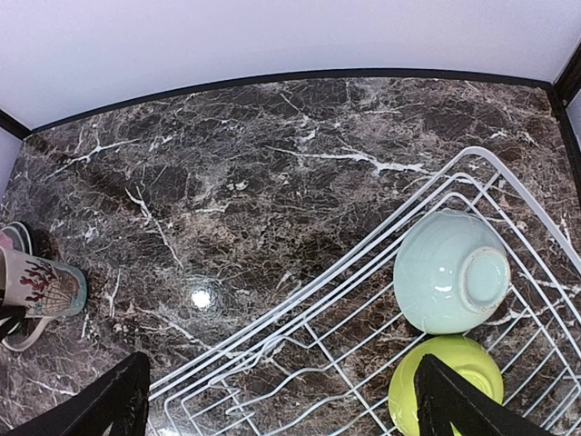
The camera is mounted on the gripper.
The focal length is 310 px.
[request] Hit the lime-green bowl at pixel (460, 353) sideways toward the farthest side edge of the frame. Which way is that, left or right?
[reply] Left
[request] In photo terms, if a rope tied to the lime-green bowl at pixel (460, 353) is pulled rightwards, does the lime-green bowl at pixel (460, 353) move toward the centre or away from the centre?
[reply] Away from the centre
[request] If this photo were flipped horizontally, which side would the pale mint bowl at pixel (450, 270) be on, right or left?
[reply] Left
